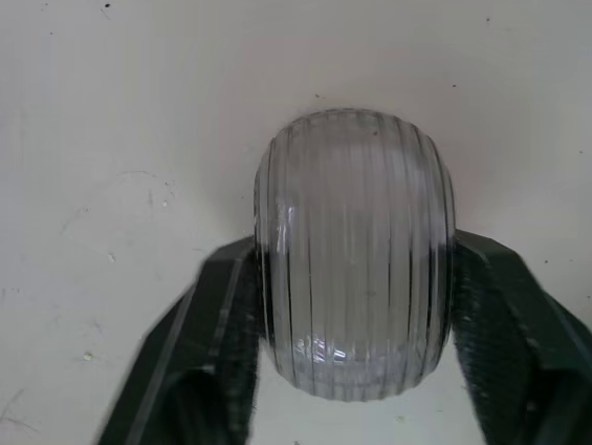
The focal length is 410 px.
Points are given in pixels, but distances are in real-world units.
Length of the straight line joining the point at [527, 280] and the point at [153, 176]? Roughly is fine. Around 9 cm.
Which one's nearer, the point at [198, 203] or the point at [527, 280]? The point at [527, 280].
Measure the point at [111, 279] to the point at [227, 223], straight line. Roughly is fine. Around 4 cm.
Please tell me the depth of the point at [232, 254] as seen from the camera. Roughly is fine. Around 9 cm.
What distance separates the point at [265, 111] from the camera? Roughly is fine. Around 10 cm.
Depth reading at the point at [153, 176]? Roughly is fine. Around 10 cm.
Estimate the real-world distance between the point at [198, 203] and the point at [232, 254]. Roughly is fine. Around 2 cm.
